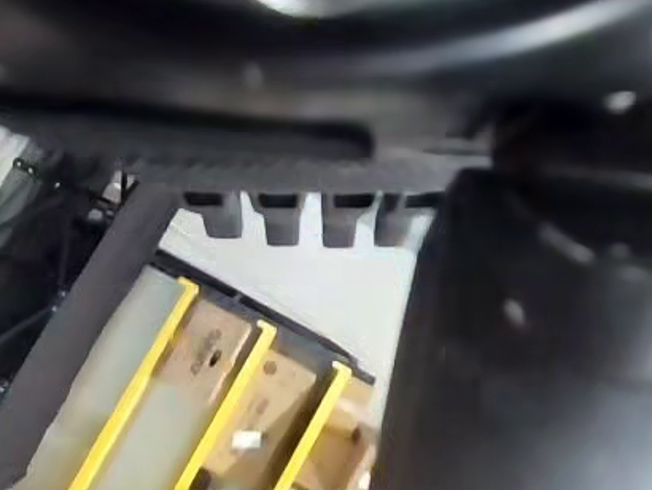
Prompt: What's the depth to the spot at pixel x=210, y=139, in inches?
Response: 2.2in, roughly.

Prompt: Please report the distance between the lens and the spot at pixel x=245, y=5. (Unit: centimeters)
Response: It's about 4.5cm away.

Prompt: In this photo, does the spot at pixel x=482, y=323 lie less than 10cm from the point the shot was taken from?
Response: yes

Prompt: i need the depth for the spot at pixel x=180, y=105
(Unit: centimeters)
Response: Its depth is about 5.1cm.

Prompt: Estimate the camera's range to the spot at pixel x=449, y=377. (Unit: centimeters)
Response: It's about 5.2cm away.

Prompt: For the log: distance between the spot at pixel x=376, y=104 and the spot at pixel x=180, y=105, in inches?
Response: I'd say 0.8in.

